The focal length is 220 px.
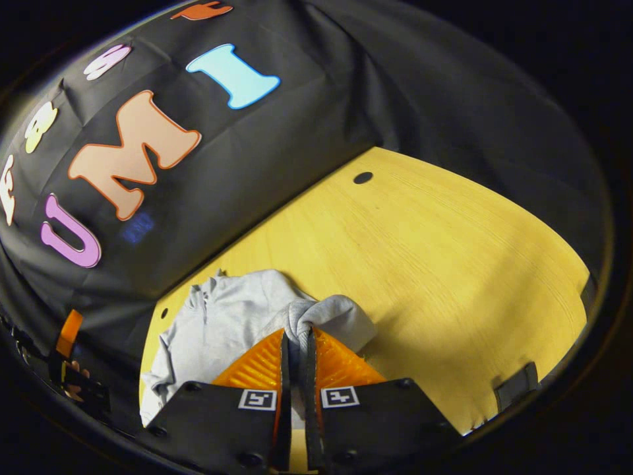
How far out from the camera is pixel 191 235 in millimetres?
604

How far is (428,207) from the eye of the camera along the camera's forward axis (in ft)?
1.19

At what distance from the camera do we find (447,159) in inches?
26.67

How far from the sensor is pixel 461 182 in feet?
1.16

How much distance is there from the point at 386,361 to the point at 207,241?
0.64 metres

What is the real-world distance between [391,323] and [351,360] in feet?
0.61

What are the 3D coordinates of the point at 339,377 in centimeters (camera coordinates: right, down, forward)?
(1.3, 7.3, 7.7)

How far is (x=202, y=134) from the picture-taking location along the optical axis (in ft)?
1.52

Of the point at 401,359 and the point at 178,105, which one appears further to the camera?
the point at 178,105

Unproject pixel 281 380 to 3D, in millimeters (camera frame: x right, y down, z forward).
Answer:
(-14, 73, 74)

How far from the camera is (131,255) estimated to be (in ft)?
1.74

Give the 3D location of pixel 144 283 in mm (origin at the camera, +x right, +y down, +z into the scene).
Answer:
(-662, 201, 605)

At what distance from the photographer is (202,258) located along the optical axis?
2.204 feet

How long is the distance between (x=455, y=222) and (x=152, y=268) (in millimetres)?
894

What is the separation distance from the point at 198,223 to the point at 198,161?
22.4cm

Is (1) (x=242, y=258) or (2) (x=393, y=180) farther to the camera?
(1) (x=242, y=258)

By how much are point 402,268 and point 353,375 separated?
0.26m

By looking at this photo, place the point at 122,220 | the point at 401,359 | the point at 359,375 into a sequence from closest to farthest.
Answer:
the point at 359,375 → the point at 401,359 → the point at 122,220

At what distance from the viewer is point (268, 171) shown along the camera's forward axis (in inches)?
22.70

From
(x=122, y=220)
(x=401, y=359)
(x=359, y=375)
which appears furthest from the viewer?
(x=122, y=220)

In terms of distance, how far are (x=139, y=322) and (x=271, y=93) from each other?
3.637ft

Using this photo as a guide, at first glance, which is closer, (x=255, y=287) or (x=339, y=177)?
(x=255, y=287)

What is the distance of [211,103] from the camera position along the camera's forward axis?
16.75 inches
